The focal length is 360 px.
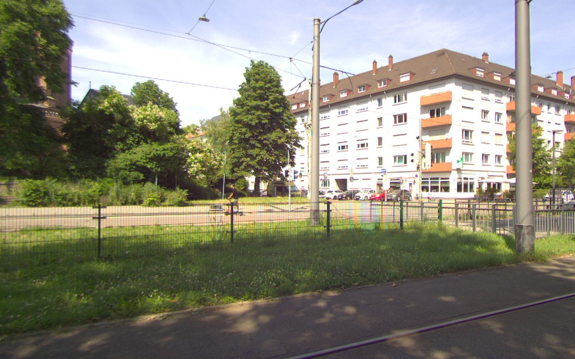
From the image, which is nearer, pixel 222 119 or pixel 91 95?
pixel 91 95

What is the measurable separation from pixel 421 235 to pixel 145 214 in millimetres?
16192

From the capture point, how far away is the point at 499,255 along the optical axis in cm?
673

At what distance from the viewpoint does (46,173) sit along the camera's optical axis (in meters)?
30.7

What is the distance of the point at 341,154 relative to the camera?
195ft

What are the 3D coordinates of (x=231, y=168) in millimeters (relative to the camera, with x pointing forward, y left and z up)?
(44707, 6796, 1238)

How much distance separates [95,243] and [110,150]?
87.8ft

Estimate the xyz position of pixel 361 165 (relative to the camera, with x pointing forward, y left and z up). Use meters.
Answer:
(56.22, -11.64, 2.03)

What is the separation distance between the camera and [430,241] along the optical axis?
8116mm

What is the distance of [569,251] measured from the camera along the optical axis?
756cm

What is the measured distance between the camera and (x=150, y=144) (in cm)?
3115

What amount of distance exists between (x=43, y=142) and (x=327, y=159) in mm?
41026

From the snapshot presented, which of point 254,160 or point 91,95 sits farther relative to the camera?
point 254,160

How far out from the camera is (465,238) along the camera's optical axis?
890 cm

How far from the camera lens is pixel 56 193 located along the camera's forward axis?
26851mm

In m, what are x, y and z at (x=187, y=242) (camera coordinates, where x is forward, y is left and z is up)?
(8.78, 2.35, -1.44)

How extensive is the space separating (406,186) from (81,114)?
39334 mm

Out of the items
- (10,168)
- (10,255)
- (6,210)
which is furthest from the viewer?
(10,168)

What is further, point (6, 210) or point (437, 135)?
point (437, 135)

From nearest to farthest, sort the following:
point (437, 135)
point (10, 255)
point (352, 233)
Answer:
point (10, 255) < point (352, 233) < point (437, 135)

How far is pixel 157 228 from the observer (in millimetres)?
12932

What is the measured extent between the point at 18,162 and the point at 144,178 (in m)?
8.87

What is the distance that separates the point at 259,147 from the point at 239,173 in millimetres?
7502
